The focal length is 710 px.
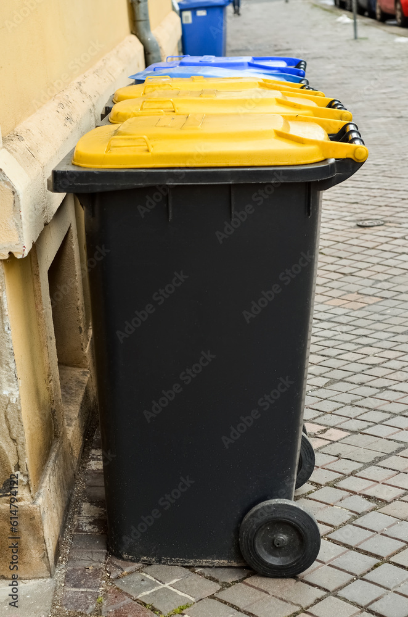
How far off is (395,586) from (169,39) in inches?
373

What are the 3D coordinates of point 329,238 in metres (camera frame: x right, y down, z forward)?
(1.16, -0.65, 6.57)

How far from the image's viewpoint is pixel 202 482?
262cm

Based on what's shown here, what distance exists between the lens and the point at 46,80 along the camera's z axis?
325cm

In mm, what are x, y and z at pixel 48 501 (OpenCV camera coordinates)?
(-583, 721, 2666)

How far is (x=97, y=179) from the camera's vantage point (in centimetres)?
226

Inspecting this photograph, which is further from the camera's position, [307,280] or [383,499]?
[383,499]

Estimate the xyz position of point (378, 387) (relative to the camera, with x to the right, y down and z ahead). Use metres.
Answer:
(1.00, 0.45, 4.05)

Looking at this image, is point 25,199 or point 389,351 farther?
point 389,351

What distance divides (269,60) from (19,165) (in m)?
3.75

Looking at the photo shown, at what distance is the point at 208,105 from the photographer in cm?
309

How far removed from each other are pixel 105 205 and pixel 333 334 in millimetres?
2756

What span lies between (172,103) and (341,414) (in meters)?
1.87

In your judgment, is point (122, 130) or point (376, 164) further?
point (376, 164)

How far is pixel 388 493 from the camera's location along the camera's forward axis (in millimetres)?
3127

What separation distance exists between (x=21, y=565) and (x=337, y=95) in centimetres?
1142

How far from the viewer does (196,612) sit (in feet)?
8.14

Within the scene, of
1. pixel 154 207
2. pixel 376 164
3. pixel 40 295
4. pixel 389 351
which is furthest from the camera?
pixel 376 164

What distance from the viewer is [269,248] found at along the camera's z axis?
238 centimetres

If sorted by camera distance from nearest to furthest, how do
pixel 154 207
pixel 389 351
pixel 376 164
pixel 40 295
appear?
pixel 154 207 < pixel 40 295 < pixel 389 351 < pixel 376 164

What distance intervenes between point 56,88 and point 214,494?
209cm

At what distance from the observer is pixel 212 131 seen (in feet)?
7.85

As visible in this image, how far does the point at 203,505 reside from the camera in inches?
104
